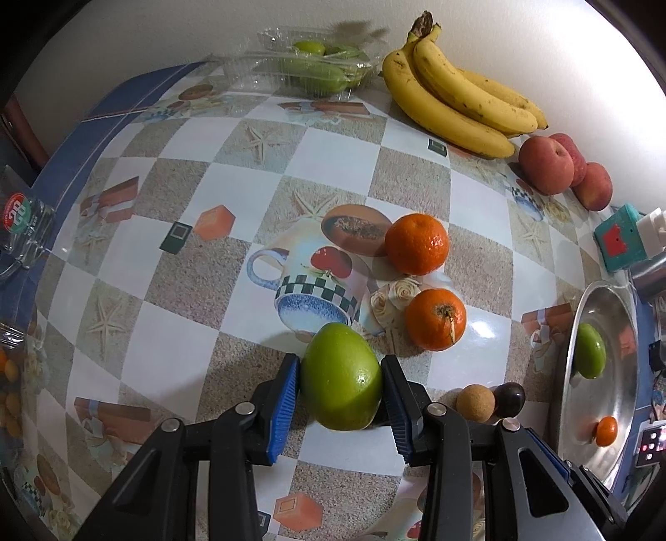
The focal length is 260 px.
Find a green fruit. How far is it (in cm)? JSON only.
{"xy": [341, 374], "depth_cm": 10.5}
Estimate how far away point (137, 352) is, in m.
0.133
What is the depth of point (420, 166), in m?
0.197
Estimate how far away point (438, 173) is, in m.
0.197
